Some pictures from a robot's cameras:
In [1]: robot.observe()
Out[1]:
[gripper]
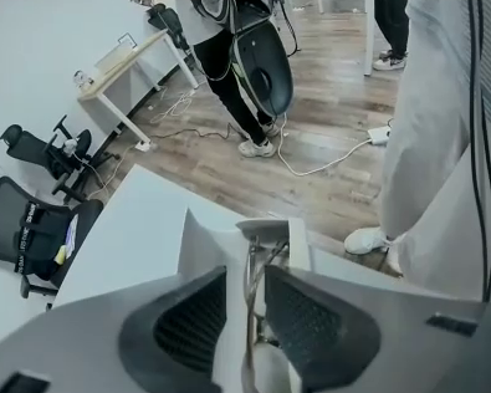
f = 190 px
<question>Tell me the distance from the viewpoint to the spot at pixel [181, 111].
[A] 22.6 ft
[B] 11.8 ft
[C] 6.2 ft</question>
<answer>[C] 6.2 ft</answer>
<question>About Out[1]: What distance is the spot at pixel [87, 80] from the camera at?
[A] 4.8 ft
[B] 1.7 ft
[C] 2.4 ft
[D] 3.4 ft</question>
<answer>[A] 4.8 ft</answer>
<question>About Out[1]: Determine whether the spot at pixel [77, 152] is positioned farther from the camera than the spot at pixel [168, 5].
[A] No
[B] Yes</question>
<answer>[A] No</answer>
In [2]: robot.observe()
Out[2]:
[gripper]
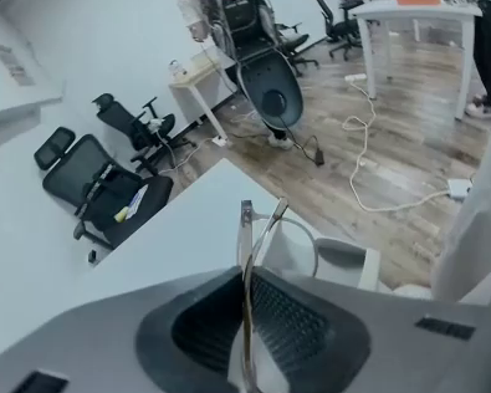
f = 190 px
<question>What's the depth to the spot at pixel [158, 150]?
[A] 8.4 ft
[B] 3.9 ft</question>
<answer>[A] 8.4 ft</answer>
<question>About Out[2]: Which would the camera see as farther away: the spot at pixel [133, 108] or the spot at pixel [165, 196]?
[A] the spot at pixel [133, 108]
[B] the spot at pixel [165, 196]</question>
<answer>[A] the spot at pixel [133, 108]</answer>
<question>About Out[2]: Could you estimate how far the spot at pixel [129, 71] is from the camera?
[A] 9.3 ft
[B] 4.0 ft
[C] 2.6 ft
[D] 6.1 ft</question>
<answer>[D] 6.1 ft</answer>
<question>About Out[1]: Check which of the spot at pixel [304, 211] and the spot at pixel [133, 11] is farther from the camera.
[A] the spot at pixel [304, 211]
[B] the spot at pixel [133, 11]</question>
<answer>[B] the spot at pixel [133, 11]</answer>
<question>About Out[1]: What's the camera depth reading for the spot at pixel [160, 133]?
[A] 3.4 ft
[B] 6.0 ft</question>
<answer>[B] 6.0 ft</answer>
